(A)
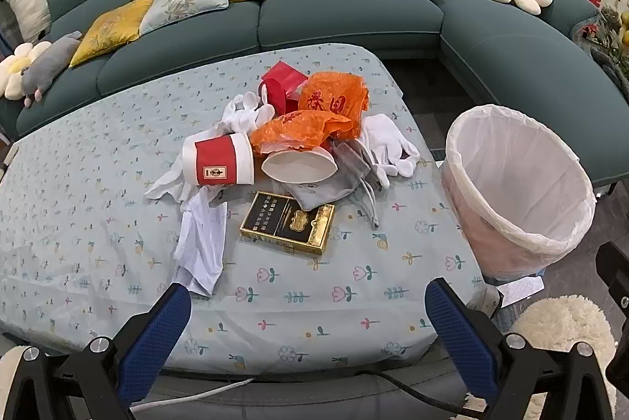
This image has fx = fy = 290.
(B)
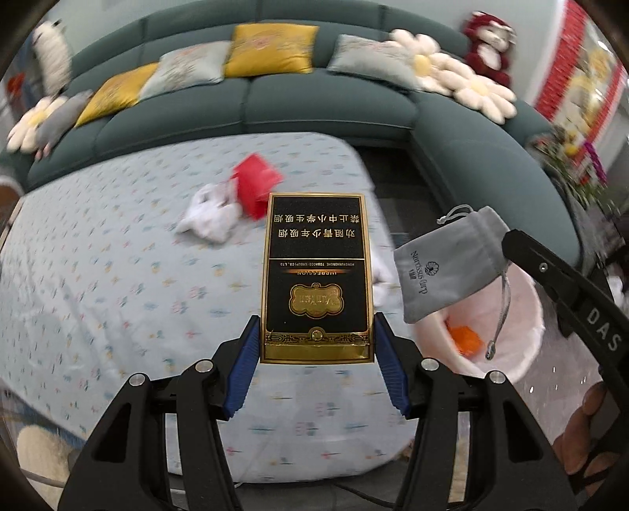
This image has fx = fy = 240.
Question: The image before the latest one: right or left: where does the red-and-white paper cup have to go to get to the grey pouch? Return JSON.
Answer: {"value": "right"}

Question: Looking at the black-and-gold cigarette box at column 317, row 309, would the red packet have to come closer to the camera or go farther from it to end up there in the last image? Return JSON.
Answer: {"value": "closer"}

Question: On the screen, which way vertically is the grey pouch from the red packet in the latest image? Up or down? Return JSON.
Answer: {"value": "down"}

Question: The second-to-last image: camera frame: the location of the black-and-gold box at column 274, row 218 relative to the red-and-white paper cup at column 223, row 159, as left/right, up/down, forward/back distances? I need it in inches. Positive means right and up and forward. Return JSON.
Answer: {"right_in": 2.5, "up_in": -2.7, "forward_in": -0.7}

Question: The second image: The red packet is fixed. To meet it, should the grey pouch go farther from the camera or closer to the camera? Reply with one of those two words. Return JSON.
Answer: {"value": "farther"}

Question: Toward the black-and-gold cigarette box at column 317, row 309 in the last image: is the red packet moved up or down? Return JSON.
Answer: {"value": "down"}

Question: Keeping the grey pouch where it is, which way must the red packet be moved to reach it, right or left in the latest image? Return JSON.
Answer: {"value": "right"}

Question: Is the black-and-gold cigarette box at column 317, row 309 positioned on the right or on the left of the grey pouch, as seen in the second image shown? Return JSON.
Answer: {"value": "left"}

